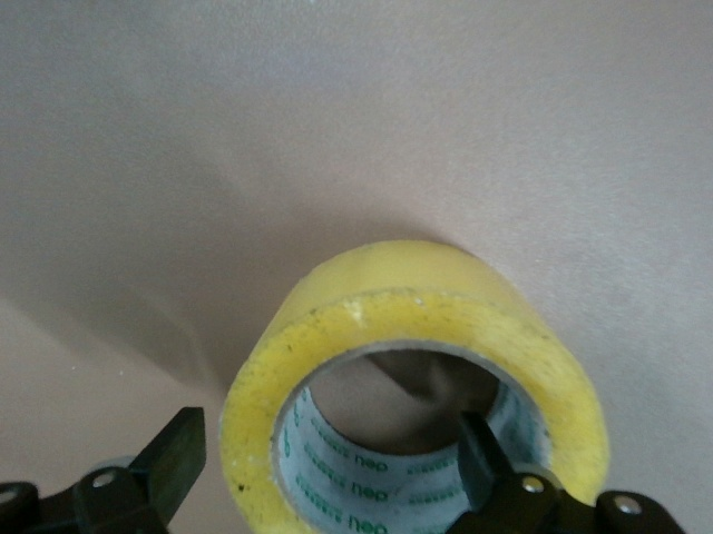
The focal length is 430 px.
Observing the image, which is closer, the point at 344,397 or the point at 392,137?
the point at 392,137

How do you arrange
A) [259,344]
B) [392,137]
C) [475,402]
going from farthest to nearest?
[475,402], [392,137], [259,344]

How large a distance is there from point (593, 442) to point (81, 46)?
7.61 inches

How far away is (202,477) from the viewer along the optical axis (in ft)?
0.604

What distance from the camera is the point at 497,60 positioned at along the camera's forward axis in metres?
0.132

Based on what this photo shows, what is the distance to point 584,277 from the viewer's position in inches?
5.92

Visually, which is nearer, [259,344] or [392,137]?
[259,344]

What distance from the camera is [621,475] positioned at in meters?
0.174

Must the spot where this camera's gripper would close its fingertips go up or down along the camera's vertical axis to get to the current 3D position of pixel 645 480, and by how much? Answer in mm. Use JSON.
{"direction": "down", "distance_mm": 22}

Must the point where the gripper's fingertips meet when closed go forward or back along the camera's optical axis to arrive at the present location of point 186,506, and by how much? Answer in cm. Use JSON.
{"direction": "forward", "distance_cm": 2.6}

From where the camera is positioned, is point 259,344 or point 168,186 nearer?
point 259,344

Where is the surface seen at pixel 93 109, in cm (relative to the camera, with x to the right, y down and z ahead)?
(-8.9, -5.4, 14.3)

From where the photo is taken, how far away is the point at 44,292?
16.4 centimetres

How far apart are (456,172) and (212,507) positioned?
0.175 meters

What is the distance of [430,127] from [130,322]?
132 mm

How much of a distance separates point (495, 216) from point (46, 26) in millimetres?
157

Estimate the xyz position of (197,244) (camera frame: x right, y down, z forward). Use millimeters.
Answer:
(-58, -10, 155)

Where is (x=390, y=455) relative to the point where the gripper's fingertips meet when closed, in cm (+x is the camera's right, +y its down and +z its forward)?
(2.3, 1.2, 1.0)

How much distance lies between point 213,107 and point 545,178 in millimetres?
111

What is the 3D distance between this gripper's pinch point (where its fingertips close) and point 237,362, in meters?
0.046

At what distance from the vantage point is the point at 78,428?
18.2cm

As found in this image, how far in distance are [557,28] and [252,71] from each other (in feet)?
0.309

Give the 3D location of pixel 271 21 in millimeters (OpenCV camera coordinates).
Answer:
(-27, -77, 132)

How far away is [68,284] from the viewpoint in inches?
6.38

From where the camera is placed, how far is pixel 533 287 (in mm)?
152

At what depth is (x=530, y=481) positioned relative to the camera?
0.107 m

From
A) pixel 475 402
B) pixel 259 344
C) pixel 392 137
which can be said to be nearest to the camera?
pixel 259 344
